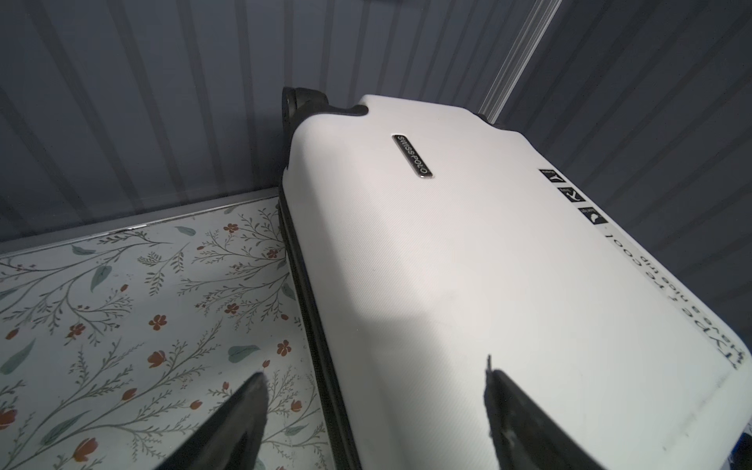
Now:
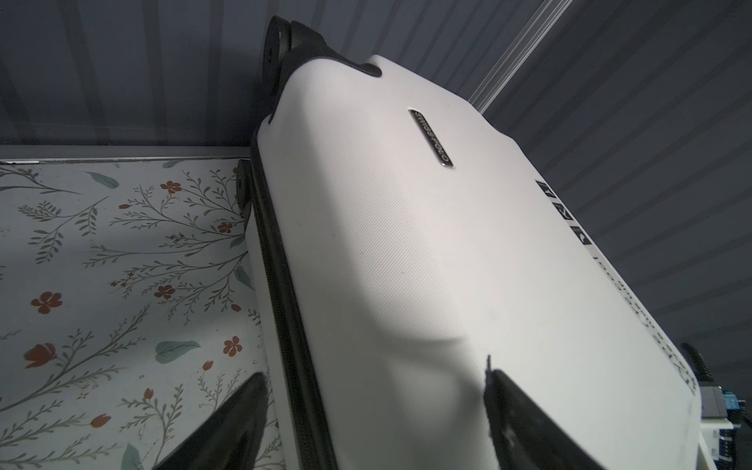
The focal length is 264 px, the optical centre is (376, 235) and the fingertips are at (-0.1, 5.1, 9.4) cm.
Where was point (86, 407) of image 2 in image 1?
[186, 394]
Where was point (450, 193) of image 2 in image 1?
[429, 200]
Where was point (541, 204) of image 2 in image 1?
[545, 192]
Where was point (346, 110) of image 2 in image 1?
[333, 152]
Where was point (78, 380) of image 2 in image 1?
[180, 375]
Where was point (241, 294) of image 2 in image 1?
[288, 306]
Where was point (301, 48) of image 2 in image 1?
[303, 108]
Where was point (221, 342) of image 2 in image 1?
[275, 345]
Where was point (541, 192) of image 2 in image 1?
[545, 180]
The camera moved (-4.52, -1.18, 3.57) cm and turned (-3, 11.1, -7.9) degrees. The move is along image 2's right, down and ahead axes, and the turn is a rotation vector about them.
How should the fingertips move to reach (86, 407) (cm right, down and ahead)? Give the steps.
In image 1: (186, 394)
Lens distortion: small
With the camera's turn undone = (186, 394) rotated by (3, -11.1, 7.9) degrees = (78, 368)
Parallax in y = 368 - 407 = -39 px
Pixels from centre = 368 - 235 = 133 px
Depth = (focal length · move down - pixels from centre · move ahead) / parallax = (264 · (-1.18) - 133 · 3.57) / (-39) = (-311.52 - 474.81) / (-39) = -786.33 / (-39) = 20.2 cm
Right of the camera ≈ -22.3 cm
Down from the camera ≈ 12.3 cm
From the fingertips = (right, down, depth) - fingertips = (-22.3, 12.3, 20.2) - (-0.1, 5.1, 9.4) = (-22.2, 7.2, 10.8) cm
Between the fingers? no
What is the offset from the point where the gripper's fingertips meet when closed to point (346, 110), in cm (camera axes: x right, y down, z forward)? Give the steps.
In image 1: (333, 152)
Lens distortion: small
With the camera's turn undone = (333, 152) rotated by (3, -11.1, 7.9) degrees = (291, 123)
Parallax in x = 291 - 346 = -55 px
Pixels from centre = 291 - 376 = -85 px
Depth = (focal length · move right - pixels from centre · move ahead) / parallax = (264 · (-4.52) - (-85) · 3.57) / (-55) = (-1193.28 - (-303.45)) / (-55) = -889.83 / (-55) = 16.2 cm
Right of the camera ≈ -1.8 cm
Down from the camera ≈ -7.1 cm
From the fingertips = (right, down, depth) - fingertips = (-1.8, -7.1, 16.2) - (-0.1, 5.1, 9.4) = (-1.7, -12.2, 6.8) cm
Between the fingers? no
